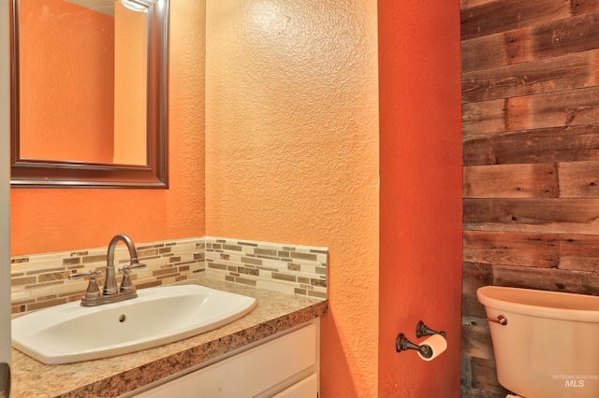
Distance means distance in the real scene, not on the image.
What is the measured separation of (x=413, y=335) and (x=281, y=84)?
91 cm

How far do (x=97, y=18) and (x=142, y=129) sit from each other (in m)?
0.36

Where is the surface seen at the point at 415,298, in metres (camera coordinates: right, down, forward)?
(0.37, 0.32, 1.29)

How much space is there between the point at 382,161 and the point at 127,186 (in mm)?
814

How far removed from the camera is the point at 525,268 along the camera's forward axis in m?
1.50

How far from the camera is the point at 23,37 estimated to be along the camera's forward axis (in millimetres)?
1072

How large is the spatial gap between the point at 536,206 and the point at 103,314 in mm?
1484

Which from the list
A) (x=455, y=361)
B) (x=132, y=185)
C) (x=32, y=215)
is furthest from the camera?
(x=455, y=361)

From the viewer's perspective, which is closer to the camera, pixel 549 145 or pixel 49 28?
pixel 49 28

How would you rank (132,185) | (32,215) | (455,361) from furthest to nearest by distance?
(455,361) → (132,185) → (32,215)

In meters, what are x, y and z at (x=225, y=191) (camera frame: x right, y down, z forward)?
(-0.27, -0.03, 1.47)

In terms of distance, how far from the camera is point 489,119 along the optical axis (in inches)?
62.1

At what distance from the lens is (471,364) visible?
161 cm

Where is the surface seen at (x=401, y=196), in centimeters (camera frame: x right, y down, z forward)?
(31, -1, 120)

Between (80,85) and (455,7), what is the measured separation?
4.68 feet

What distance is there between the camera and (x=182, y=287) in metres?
1.29

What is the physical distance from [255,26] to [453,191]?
0.95 m

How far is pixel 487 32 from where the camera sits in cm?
159

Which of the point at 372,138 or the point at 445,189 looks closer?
the point at 372,138

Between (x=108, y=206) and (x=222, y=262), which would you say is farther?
(x=222, y=262)

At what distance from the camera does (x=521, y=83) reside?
1.51m

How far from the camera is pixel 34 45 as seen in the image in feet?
3.59

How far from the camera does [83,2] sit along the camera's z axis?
1.21 m
